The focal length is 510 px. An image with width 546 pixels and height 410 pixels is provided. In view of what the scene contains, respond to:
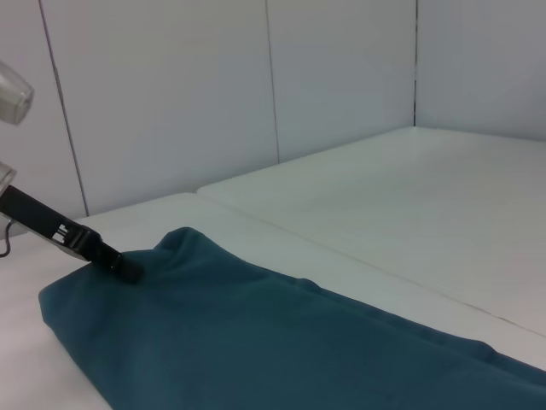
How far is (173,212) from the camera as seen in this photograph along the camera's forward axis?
0.82 meters

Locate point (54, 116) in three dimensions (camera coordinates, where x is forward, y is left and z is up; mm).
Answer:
(793, 340, 138)

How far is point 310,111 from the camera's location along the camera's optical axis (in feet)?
3.54

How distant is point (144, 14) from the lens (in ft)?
2.72

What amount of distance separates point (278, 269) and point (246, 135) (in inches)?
18.09

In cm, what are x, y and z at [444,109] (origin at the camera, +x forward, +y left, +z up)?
(118.2, -37.7, 22.2)

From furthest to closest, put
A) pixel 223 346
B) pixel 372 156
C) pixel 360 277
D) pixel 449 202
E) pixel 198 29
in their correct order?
1. pixel 372 156
2. pixel 198 29
3. pixel 449 202
4. pixel 360 277
5. pixel 223 346

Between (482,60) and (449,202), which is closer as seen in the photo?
(449,202)

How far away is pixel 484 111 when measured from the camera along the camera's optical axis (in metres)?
1.11

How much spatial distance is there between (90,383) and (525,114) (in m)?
0.95

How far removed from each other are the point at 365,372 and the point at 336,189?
481 millimetres

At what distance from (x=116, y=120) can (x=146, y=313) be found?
1.418 feet

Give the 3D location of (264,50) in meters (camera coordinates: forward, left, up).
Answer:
(0.976, 0.025, 0.295)

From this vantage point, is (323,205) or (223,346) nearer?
(223,346)

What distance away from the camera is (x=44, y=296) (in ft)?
1.85

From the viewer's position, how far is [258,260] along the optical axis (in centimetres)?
62.8

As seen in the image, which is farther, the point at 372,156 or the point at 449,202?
the point at 372,156

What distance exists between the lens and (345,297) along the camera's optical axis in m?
0.53

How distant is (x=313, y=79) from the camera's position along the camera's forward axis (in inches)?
41.77

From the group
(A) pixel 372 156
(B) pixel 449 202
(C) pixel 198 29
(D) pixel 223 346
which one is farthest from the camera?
(A) pixel 372 156

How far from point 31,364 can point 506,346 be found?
411 mm

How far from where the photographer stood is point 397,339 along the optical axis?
1.494ft

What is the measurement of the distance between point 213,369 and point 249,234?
0.961ft
